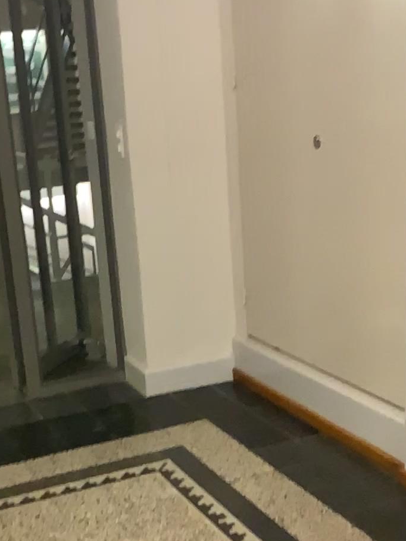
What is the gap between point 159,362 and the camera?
4.39 meters

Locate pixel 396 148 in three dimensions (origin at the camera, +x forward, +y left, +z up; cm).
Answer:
(316, -62, 39)

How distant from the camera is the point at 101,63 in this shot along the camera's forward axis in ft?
13.6

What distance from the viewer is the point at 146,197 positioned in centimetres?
419

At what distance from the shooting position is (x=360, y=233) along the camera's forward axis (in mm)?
3431

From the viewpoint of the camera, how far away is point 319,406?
382 cm

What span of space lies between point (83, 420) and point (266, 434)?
2.71 ft

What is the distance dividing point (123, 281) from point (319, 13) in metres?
1.48

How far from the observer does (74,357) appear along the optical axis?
4.77 m

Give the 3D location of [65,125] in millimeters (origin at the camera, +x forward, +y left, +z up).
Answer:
(4928, 709, 744)

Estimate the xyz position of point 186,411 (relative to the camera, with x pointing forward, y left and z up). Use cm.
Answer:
(416, 7, -62)

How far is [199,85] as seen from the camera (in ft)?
13.8

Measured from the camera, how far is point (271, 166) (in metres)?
4.00

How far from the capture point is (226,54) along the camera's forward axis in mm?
4229
